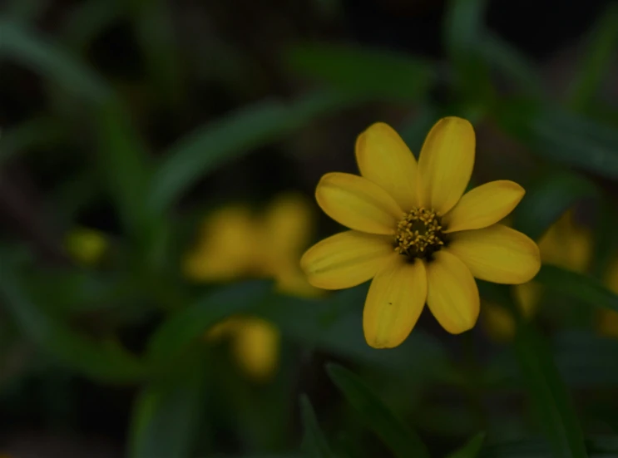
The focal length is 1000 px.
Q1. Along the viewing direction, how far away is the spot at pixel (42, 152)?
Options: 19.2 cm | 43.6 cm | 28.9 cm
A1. 28.9 cm

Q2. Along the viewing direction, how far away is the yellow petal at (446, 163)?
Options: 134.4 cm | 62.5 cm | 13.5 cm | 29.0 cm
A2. 13.5 cm

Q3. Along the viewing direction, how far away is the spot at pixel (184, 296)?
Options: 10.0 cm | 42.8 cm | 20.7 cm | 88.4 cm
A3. 20.7 cm

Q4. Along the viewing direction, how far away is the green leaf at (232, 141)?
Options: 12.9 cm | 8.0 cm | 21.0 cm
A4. 21.0 cm

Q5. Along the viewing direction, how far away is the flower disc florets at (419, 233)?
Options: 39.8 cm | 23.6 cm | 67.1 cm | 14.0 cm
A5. 14.0 cm

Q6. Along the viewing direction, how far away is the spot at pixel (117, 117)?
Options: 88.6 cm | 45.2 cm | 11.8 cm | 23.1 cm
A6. 23.1 cm

